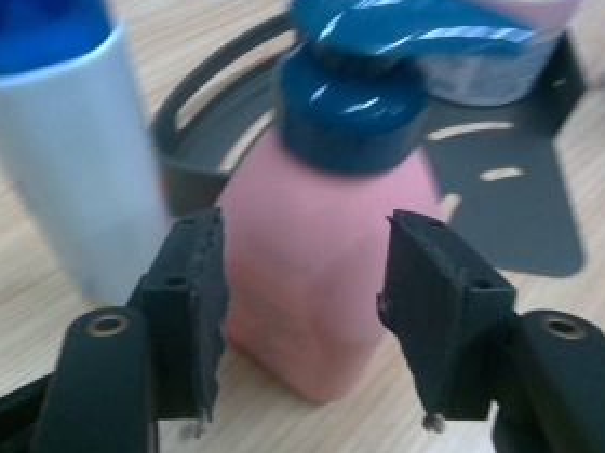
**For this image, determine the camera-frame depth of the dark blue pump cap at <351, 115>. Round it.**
4 inches

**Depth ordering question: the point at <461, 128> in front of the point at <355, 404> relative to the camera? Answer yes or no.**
no

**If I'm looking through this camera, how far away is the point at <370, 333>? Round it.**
6 inches

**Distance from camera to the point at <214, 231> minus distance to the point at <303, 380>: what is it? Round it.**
-3 inches

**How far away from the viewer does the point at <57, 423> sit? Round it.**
2 inches

